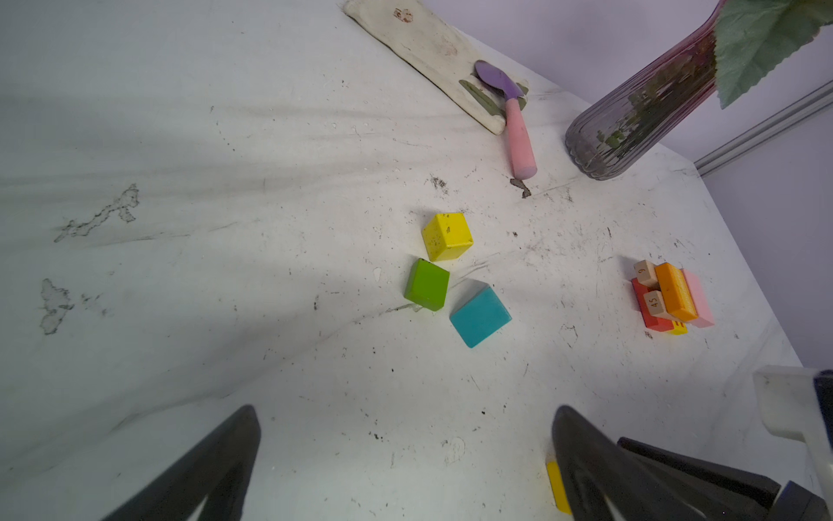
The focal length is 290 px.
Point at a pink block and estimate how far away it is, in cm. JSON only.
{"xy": [704, 321], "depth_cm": 33.1}
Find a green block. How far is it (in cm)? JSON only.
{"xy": [426, 290], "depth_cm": 22.8}
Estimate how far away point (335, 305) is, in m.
0.21
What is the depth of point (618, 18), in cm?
47.1
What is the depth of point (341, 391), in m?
0.19
